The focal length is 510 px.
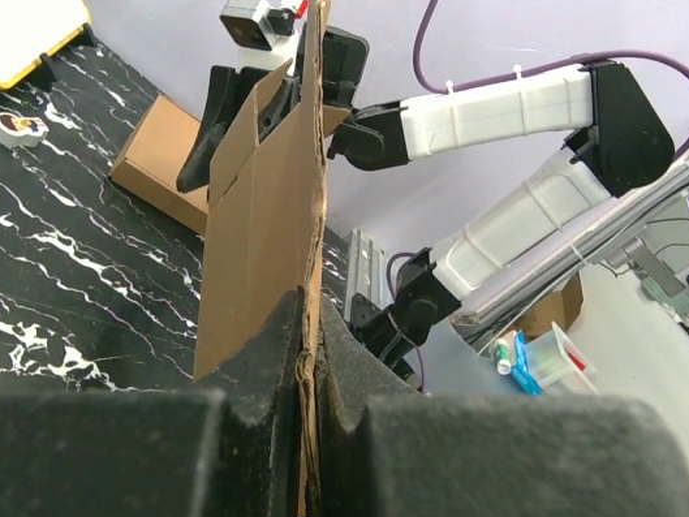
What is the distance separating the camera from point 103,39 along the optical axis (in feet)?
2.485

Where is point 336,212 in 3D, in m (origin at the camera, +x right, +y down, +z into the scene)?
(-0.015, -0.080, 0.896)

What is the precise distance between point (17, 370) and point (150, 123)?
36.0 cm

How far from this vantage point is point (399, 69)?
2.531 feet

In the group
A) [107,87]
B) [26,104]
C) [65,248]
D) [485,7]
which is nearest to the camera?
[65,248]

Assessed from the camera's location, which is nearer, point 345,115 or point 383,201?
point 345,115

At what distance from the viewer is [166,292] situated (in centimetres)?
47.9

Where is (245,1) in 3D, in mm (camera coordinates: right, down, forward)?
(-85, -220, 424)

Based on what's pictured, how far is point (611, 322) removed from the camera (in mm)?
3007

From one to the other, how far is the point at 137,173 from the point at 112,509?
0.544 meters

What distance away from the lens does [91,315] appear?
0.400m

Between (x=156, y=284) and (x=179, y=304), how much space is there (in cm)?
2.8

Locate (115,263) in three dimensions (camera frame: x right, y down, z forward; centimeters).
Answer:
(-21.0, 0.5, 45.5)

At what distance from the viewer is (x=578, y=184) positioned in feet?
1.704

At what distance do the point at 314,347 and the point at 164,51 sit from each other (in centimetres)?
79.6

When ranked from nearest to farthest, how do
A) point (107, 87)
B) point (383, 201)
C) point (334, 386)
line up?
1. point (334, 386)
2. point (107, 87)
3. point (383, 201)

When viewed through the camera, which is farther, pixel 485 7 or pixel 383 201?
pixel 383 201

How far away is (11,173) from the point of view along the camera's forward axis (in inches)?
17.04

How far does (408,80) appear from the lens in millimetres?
777

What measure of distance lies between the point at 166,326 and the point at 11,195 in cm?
17.4

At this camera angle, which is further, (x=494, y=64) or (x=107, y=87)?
(x=494, y=64)

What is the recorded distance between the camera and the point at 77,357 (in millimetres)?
367

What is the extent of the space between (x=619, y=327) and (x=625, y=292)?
252 millimetres
